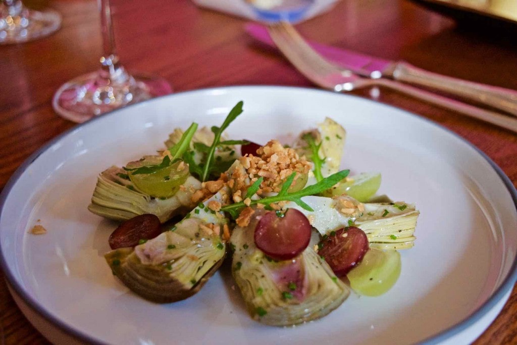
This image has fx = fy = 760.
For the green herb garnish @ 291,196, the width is 1.2 cm.
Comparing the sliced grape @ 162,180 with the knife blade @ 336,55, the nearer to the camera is the sliced grape.
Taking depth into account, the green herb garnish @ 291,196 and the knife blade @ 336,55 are 20.2 cm apart.
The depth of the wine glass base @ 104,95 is 42.2 cm.
